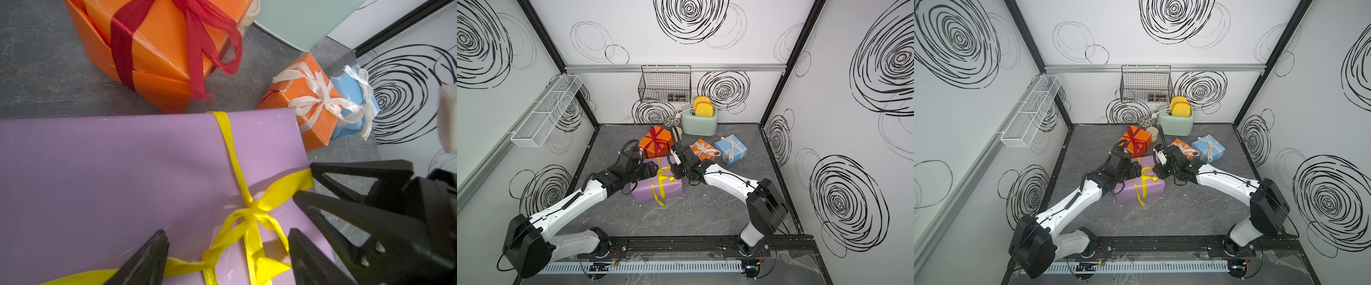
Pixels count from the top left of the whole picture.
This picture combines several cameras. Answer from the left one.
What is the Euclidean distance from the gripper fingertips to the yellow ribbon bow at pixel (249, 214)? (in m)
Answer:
0.030 metres.
